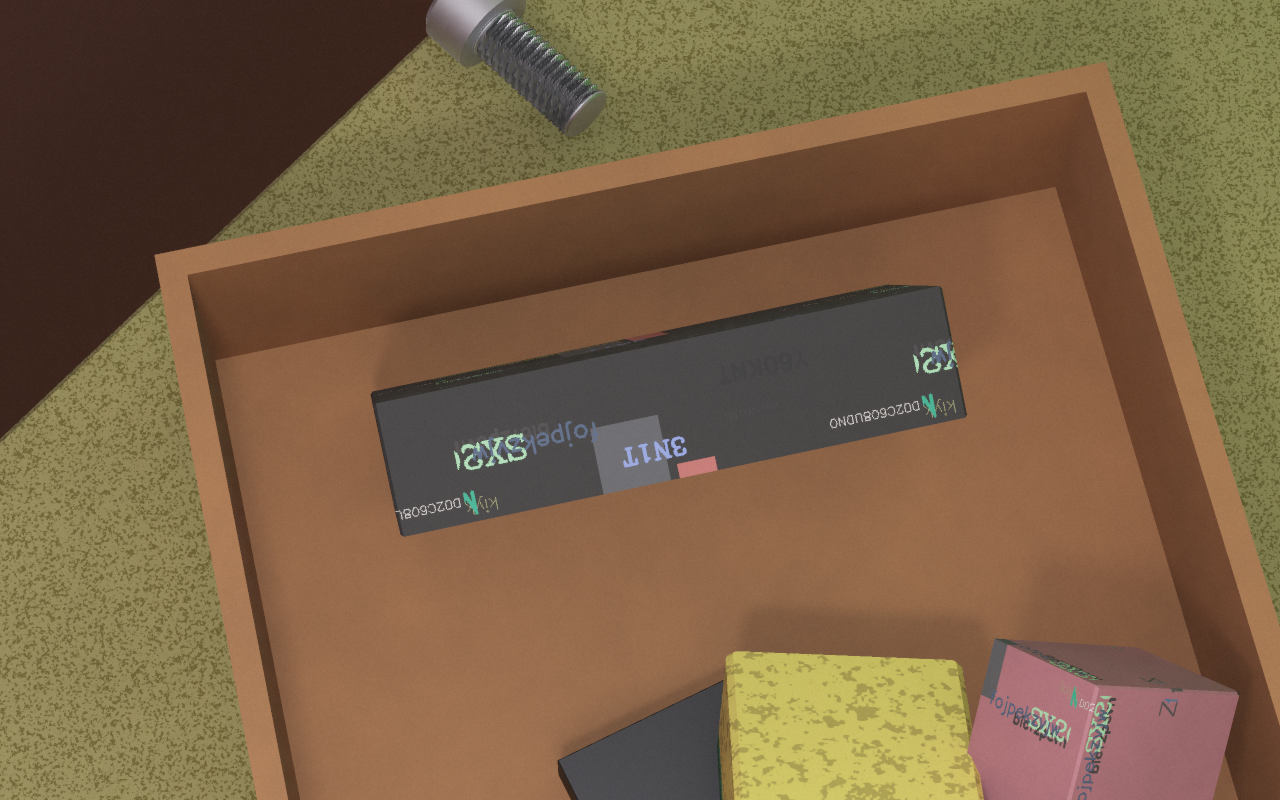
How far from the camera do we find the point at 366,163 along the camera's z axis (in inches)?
41.34

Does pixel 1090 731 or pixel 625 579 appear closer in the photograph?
pixel 1090 731

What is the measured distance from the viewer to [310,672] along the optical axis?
986 millimetres

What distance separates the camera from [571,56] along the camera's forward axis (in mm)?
1065

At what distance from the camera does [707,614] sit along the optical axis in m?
0.99

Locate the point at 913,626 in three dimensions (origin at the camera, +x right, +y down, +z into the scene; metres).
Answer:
(0.086, 0.071, 0.993)

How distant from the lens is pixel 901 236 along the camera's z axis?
3.410ft

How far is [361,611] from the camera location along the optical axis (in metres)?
0.99

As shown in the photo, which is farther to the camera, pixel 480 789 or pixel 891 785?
pixel 480 789

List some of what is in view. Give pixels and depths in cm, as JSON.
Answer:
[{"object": "bolt", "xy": [516, 58], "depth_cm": 103.9}]

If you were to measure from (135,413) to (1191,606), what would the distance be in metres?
0.34

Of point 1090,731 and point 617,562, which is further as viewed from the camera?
point 617,562

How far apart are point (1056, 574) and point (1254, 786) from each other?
9.4cm

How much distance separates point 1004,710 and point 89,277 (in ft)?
3.15

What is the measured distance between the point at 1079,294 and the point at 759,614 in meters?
0.15

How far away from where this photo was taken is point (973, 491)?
1009mm

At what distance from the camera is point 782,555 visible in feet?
3.28

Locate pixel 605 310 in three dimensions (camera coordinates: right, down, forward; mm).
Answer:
(-11, -29, 1029)
